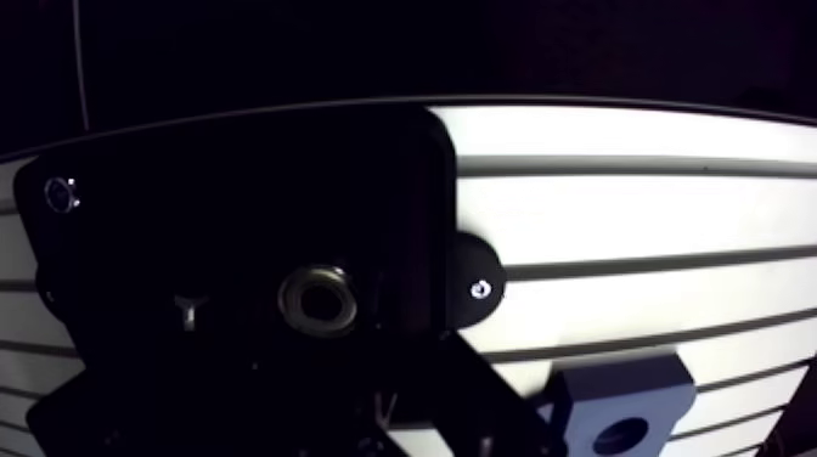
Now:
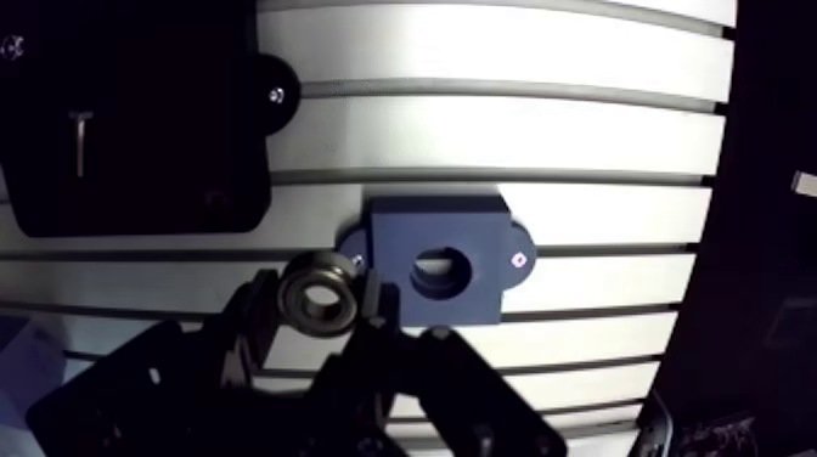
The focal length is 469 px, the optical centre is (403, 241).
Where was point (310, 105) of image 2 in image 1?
[514, 289]
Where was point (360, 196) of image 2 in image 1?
[548, 367]
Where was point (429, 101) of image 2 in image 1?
[635, 279]
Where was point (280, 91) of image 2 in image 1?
[484, 286]
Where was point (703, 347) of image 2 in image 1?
hidden
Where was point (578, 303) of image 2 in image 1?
[709, 421]
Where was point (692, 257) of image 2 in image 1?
[803, 368]
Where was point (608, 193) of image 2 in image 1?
[757, 335]
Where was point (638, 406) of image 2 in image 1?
out of view
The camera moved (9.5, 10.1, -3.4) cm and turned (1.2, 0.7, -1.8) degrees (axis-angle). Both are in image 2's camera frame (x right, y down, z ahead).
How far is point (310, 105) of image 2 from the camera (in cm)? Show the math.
Match in image 1: (514, 289)
Lens distortion: small
Without the rotation = (514, 289) rotated by (-1.2, -0.7, 1.8) degrees = (507, 302)
Shift in x = 507 − 310 = 197 px
Pixels from centre = 507 − 403 = 104 px
Depth = (focal length × move right − pixels from centre × move ahead) ÷ shift = (469 × 9.5 − 104 × (-3.4)) ÷ 197 = (4455.5 − (-353.6)) ÷ 197 = 4809.1 ÷ 197 = 24.4 cm
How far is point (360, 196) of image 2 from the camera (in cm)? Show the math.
Match in image 1: (548, 367)
Lens distortion: too large to triangulate
Depth ≈ 26.6 cm
